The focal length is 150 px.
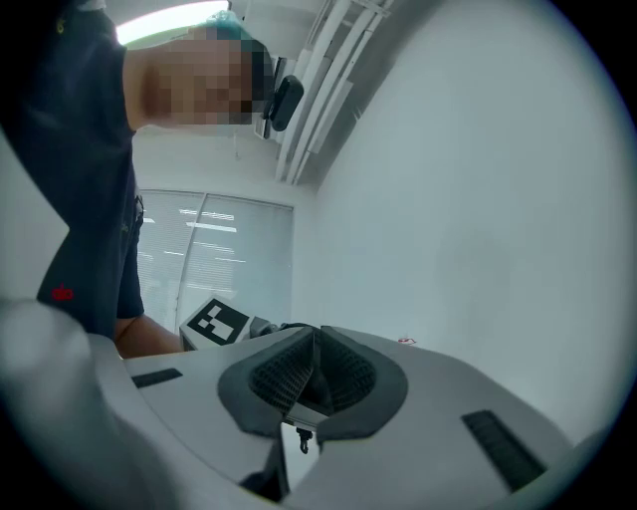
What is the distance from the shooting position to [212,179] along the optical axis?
1600 millimetres

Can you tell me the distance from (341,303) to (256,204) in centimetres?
149.9

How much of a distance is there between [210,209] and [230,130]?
143.4 centimetres

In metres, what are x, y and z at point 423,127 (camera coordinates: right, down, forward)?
(0.512, -0.602, 0.508)

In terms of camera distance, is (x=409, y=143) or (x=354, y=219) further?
(x=354, y=219)

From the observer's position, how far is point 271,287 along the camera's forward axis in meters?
1.525

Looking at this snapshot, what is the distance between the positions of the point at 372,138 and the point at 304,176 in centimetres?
138.4

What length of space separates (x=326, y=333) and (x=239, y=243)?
5.509ft

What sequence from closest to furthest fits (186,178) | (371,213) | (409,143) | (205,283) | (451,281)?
1. (451,281)
2. (409,143)
3. (371,213)
4. (205,283)
5. (186,178)

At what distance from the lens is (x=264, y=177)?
187.6 centimetres

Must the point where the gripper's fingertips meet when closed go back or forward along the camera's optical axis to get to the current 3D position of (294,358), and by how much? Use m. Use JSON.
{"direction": "back", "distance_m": 0.027}

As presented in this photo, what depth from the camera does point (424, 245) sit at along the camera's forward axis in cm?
52.9

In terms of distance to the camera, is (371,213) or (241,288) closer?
(371,213)

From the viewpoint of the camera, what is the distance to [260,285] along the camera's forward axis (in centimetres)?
149.0

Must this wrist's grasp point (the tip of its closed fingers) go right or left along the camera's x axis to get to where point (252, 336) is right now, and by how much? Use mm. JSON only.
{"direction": "left", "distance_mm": 65}

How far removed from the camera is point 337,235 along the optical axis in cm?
125.7

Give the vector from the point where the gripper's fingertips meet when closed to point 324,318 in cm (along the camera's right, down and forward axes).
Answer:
(7.8, 50.1, 112.5)

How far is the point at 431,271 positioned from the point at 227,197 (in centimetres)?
203.7

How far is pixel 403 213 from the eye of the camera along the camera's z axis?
64.6 centimetres

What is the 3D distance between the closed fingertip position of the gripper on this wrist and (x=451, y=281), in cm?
55.6

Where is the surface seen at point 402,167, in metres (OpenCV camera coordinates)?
(0.442, -0.440, 0.656)

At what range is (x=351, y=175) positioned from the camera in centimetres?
115.3

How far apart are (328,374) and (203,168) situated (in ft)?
8.056

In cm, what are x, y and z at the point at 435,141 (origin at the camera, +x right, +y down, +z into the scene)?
(51.5, -48.3, 46.4)

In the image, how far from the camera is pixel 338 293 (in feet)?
3.617

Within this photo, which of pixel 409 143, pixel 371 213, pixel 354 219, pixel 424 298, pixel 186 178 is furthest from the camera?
pixel 186 178
